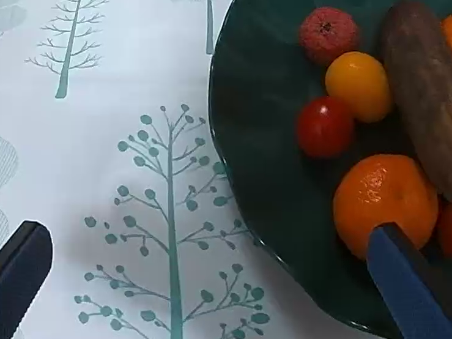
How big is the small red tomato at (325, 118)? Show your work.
Actual size ~ 2.7 cm
Endpoints: (325, 96), (325, 158)
Apparent size = 158 - 96 = 62 px
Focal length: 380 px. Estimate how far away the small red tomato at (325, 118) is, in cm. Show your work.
Depth = focal length * actual size / apparent size = 380 * 2.7 / 62 = 16.5 cm
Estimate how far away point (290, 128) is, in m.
0.175
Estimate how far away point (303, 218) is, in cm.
14.9
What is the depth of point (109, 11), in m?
0.221
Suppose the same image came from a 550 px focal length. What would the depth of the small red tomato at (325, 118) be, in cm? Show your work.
Depth = focal length * actual size / apparent size = 550 * 2.7 / 62 = 24.0 cm
